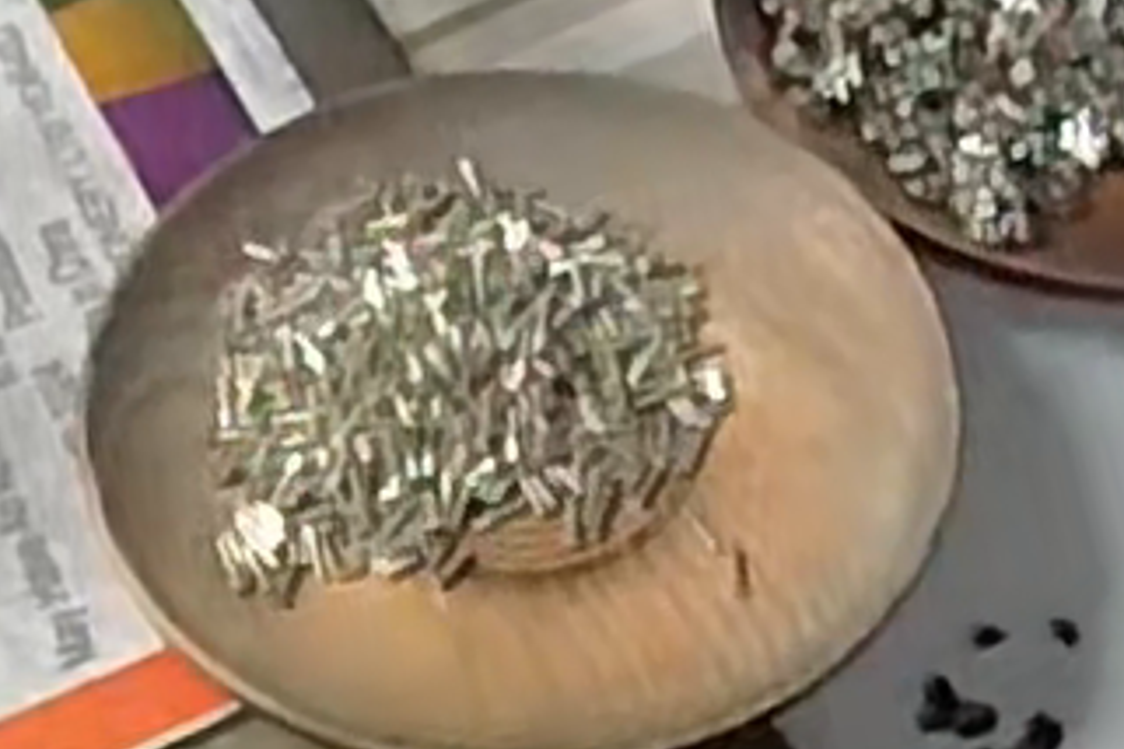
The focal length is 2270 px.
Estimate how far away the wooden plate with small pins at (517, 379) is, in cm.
31.4
